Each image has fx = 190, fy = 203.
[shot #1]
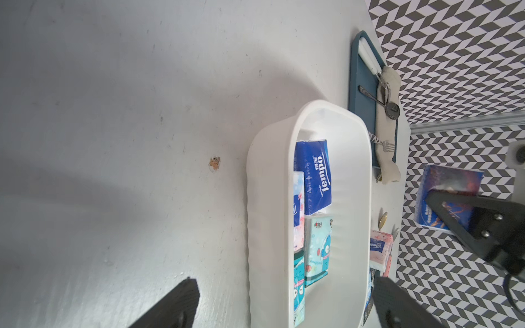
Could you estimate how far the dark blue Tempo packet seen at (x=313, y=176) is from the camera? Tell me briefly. Depth: 204 mm.
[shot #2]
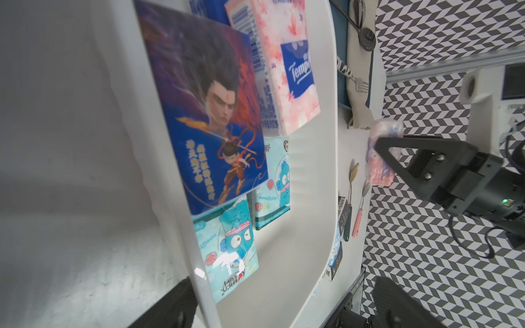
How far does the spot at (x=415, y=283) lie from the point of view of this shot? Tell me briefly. Close to 601 mm.
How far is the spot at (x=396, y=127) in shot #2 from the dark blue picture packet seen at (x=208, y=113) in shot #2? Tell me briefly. Looks like 233 mm.
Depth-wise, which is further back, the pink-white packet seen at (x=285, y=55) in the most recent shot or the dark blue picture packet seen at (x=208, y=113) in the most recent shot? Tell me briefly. The pink-white packet, by depth.
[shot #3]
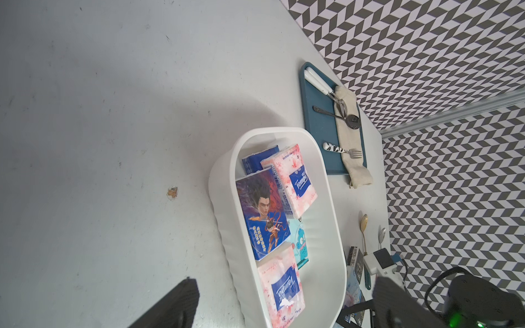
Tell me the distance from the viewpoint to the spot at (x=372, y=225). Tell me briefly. 558 mm or so.
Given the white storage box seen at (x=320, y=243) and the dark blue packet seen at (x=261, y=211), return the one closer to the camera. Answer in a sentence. The dark blue packet sits closer.
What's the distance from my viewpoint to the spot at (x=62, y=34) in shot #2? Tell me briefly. About 87 mm.
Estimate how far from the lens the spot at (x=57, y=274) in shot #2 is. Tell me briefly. 91 mm, roughly.
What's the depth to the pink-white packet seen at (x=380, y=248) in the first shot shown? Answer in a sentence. I'd say 347 mm.
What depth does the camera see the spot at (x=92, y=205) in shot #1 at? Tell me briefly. About 103 mm.
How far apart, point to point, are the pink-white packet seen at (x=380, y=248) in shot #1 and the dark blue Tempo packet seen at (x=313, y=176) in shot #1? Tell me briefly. Roughly 266 mm in a straight line.
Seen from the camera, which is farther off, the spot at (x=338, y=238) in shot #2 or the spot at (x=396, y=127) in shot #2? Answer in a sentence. That would be the spot at (x=338, y=238) in shot #2.
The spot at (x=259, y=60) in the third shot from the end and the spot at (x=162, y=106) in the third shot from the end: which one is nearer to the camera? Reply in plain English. The spot at (x=162, y=106) in the third shot from the end, I think.
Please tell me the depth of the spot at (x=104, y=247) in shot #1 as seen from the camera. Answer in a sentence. The spot at (x=104, y=247) in shot #1 sits about 106 mm away.
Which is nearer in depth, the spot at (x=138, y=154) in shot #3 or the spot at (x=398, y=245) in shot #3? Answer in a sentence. The spot at (x=138, y=154) in shot #3 is the nearer one.
